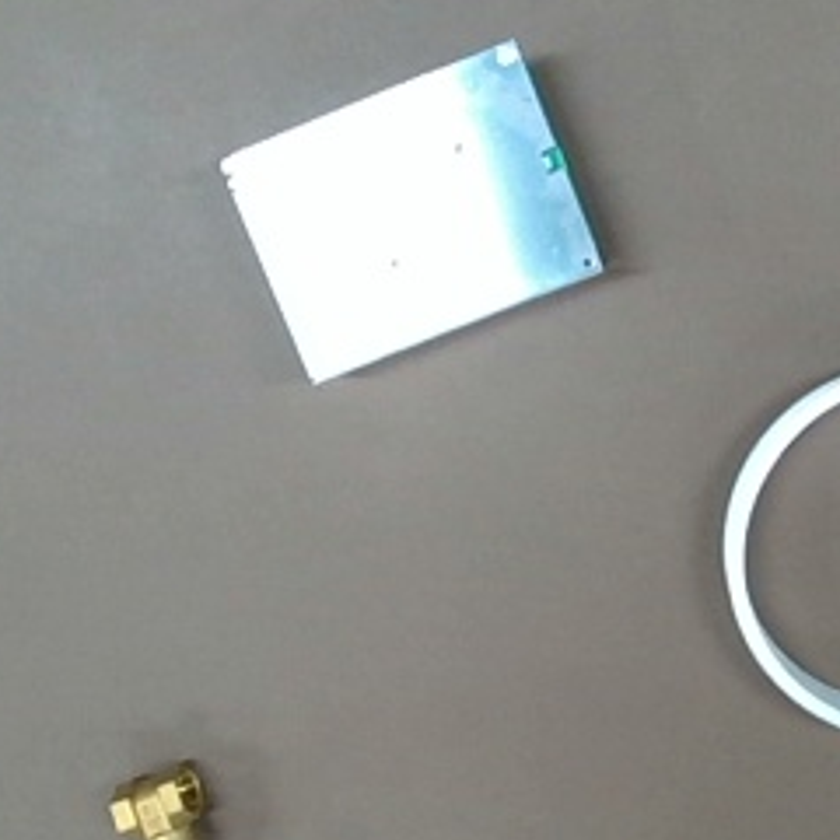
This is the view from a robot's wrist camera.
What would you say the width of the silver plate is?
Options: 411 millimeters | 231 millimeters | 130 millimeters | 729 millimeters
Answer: 130 millimeters
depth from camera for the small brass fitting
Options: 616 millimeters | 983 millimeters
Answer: 616 millimeters
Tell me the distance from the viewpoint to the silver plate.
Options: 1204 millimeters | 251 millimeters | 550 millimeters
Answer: 550 millimeters
